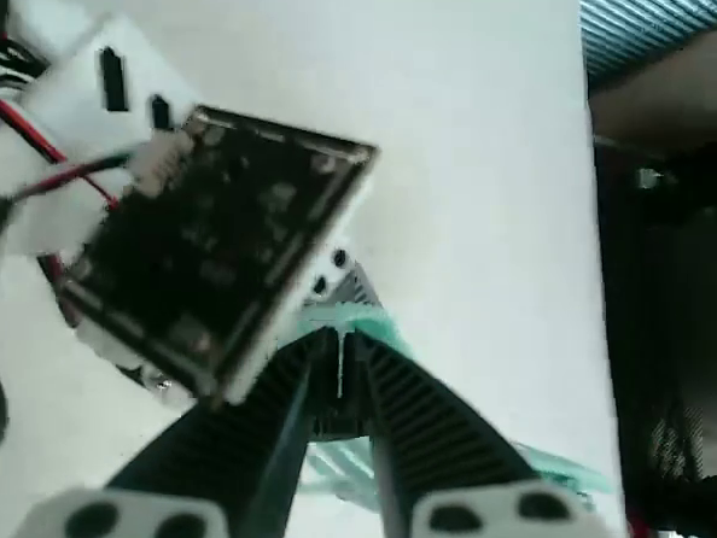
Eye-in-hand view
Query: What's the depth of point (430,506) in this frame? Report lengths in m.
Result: 0.079 meters
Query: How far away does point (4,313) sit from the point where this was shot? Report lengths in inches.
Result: 10.2 inches
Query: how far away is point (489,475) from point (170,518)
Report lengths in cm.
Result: 4.9 centimeters
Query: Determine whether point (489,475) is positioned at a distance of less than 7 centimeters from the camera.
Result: no
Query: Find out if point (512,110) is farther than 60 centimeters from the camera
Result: no
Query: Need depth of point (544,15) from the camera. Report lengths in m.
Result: 0.470 meters
